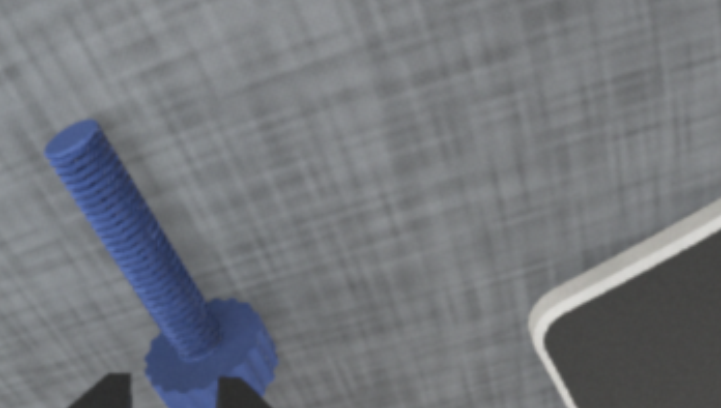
Operator: Please identify which of the phone at 695,367 and the bolt at 162,282 is nearest the camera. Tell me briefly.
Robot: Should be the bolt.
Operator: Tell me the distance from the viewpoint to the spot at pixel 309,181. Answer in cm. A rough figure will do. Tell me briefly.
Robot: Roughly 16cm.
Operator: If you measured straight from the phone at 695,367 to the bolt at 162,282 with a ruler, what would you get? Answer in cm. A rough figure will do. Tell me briefly.
Robot: I'd say 15cm.
Operator: Estimate how far from the lens the spot at pixel 645,170 is. Answer in cm. A rough figure will do. Tell me briefly.
Robot: Estimated at 16cm.
Operator: I'd like the distance from the camera to the spot at pixel 257,251. Answer in cm. A rough figure will do. Tell me briefly.
Robot: That's 16cm.
